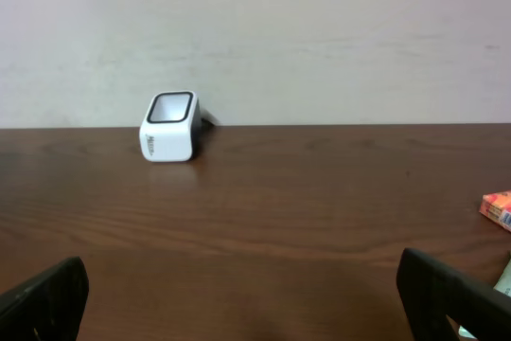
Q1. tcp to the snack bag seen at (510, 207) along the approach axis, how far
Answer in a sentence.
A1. The forward distance from the fingertips along the gripper's axis to the snack bag seen at (510, 207) is 0.211 metres.

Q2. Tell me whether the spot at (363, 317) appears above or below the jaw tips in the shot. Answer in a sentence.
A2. In the shot, the spot at (363, 317) is below the jaw tips.

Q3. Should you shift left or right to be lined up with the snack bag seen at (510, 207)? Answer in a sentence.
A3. Horizontally, the snack bag seen at (510, 207) is offset from the gripper to the right.

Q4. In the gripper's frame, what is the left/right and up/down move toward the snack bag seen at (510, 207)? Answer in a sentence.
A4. Aligning the claw with the snack bag seen at (510, 207) in the gripper's own frame takes 0.294 metres to the right and 0.102 metres down.

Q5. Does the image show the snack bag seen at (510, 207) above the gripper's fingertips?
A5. Yes.

